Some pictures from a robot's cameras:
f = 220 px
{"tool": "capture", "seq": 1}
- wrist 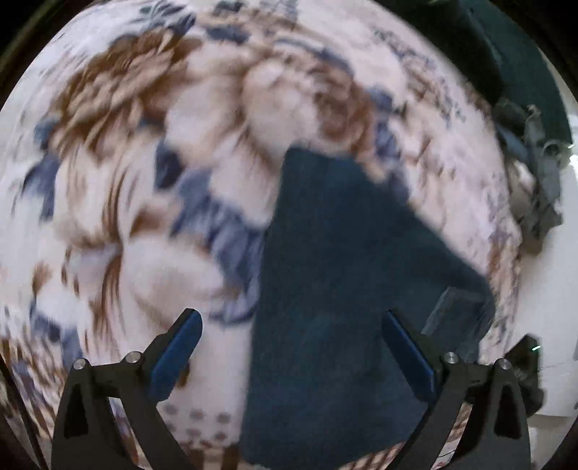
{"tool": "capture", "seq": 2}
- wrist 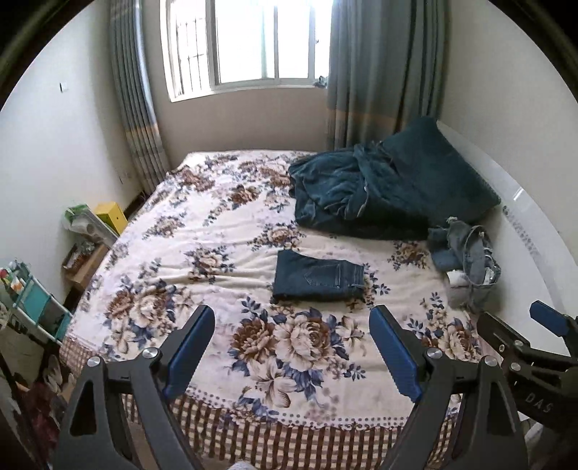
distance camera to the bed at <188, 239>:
0.900 m
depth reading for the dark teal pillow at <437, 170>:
0.832 m
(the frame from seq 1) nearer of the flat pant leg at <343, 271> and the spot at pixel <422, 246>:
The flat pant leg at <343, 271>
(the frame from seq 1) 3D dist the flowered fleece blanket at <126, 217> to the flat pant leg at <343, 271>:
0.139 m
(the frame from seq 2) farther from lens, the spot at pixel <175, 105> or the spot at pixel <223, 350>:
The spot at pixel <175, 105>
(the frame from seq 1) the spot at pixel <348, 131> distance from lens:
0.164 m
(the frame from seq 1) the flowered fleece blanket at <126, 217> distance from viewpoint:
0.098 m
